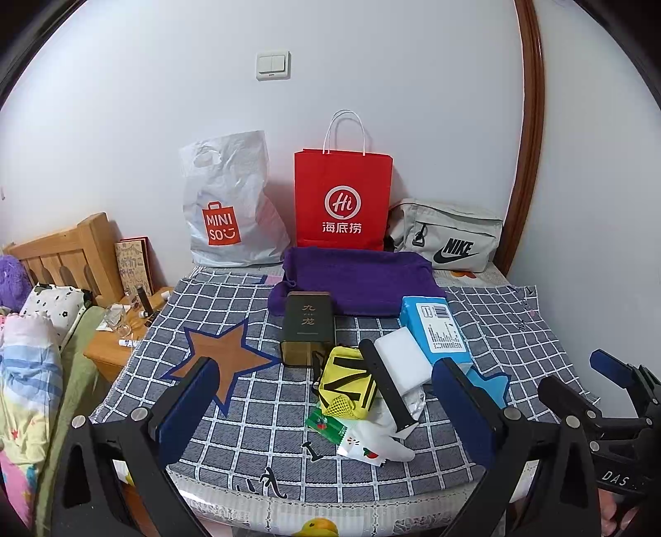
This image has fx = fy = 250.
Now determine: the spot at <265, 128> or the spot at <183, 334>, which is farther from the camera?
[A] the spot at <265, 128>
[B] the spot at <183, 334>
A
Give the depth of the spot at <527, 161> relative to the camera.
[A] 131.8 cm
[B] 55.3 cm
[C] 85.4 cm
B
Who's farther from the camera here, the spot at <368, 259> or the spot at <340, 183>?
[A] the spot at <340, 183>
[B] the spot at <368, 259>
B
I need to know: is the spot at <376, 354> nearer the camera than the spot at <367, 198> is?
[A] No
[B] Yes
B
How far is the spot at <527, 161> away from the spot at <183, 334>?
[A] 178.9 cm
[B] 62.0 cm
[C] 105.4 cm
C
